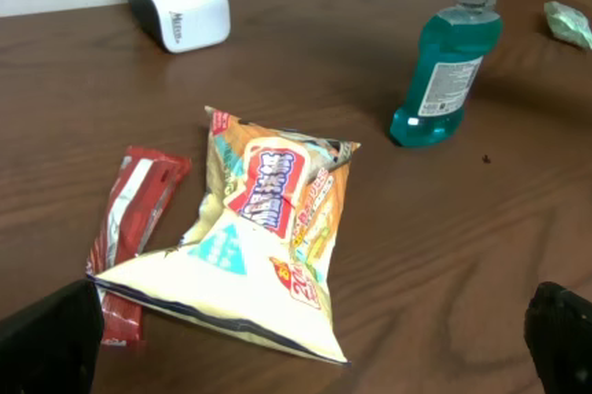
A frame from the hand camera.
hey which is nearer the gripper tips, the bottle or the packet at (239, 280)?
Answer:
The packet.
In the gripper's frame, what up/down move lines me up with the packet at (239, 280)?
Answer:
Down 9.8 cm.
